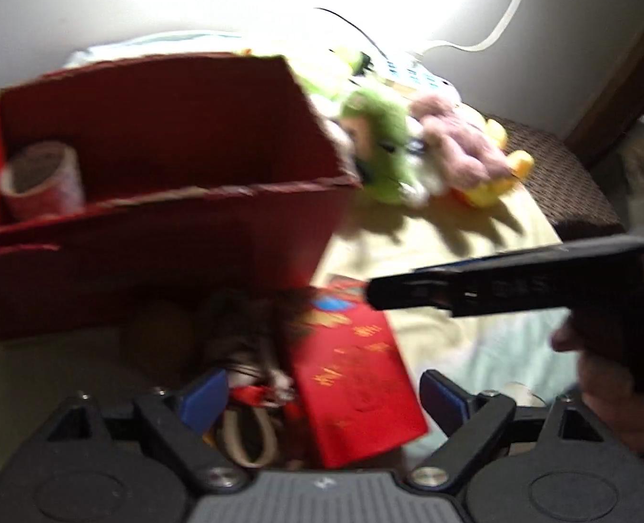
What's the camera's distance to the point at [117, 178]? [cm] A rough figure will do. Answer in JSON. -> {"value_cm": 32}
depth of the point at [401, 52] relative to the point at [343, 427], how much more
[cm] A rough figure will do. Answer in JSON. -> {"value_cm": 55}
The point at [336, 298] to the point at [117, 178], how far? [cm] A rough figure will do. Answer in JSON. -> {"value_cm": 26}
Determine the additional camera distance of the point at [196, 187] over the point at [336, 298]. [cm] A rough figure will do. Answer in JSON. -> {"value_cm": 8}
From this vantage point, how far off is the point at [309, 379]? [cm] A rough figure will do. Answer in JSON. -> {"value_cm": 22}
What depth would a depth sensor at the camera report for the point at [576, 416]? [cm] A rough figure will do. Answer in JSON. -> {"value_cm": 7}
